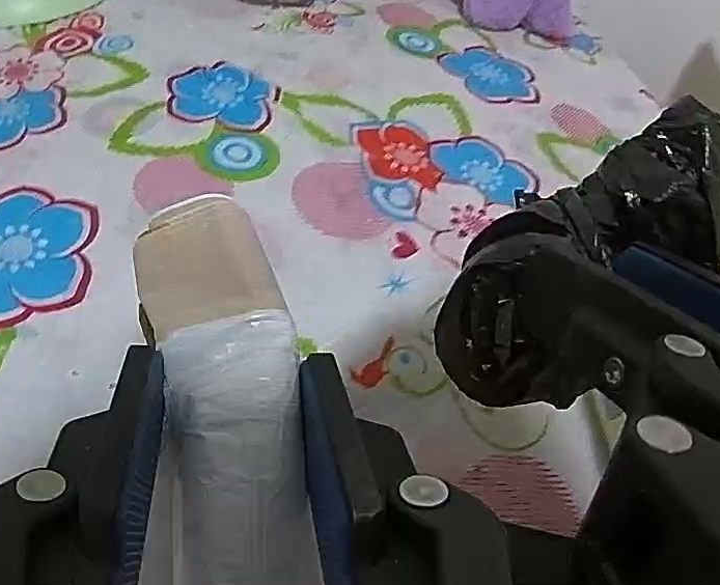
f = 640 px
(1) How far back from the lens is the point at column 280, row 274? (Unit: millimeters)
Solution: The point at column 280, row 274 sits 301 millimeters from the camera.
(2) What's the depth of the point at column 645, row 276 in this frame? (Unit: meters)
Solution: From the lens, the point at column 645, row 276 is about 0.132 meters away.
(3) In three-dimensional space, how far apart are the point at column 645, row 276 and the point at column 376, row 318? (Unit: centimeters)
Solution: The segment joining the point at column 645, row 276 and the point at column 376, row 318 has a length of 17.4 centimeters.
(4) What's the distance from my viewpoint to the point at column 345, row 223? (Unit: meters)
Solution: In this image, the depth of the point at column 345, row 223 is roughly 0.334 meters.
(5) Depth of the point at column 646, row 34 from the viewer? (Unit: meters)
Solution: The depth of the point at column 646, row 34 is 0.765 meters.
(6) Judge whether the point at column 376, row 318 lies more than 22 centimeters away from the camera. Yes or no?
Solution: yes
